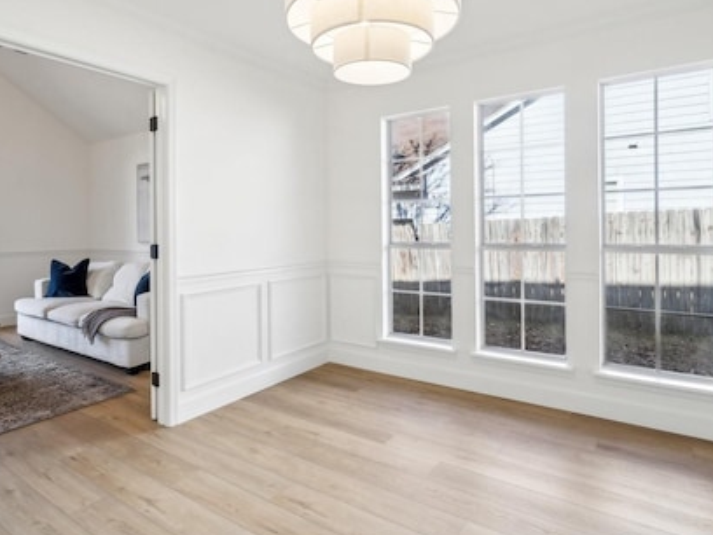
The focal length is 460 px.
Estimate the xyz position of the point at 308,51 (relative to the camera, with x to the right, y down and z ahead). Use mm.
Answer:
(-386, -1737, 3506)

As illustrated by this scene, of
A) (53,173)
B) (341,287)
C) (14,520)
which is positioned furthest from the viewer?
(53,173)

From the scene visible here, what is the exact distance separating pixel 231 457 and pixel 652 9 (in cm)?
380

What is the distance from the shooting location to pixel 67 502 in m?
2.34

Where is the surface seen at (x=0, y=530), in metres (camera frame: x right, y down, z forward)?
(-1.58, 1.15, 2.13)

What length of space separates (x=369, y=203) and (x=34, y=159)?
17.3 feet

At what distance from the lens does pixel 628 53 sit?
2983 millimetres

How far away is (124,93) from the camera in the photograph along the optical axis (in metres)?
5.33

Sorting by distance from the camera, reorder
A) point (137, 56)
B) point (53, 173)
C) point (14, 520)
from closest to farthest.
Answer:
1. point (14, 520)
2. point (137, 56)
3. point (53, 173)

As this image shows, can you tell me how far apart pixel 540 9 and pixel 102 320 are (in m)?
4.51

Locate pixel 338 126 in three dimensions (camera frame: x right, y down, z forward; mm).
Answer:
(-181, -1384, 4337)

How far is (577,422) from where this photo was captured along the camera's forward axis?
10.7 ft

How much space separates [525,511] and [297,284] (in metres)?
2.56

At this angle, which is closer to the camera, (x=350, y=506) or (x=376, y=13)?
(x=376, y=13)

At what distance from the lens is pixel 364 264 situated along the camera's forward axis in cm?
432

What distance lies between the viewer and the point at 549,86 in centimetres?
326

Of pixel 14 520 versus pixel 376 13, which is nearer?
pixel 376 13

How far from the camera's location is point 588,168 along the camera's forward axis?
319cm

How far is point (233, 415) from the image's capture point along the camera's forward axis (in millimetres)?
3379

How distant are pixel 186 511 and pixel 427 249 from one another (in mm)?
2632

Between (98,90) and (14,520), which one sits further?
(98,90)

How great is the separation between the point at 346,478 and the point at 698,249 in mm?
2592

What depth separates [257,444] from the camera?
2.94 metres
